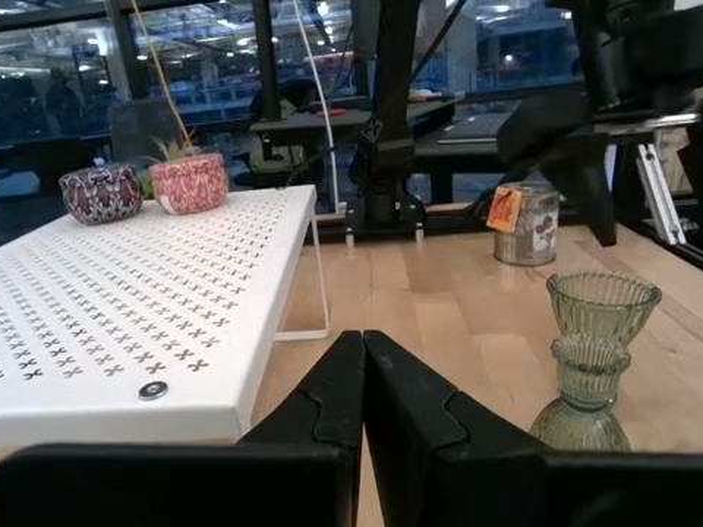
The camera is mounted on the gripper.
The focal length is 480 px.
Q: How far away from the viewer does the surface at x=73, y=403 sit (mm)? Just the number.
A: 142
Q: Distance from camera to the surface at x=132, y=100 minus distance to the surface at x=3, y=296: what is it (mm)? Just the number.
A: 2791
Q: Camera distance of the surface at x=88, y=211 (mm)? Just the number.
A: 352
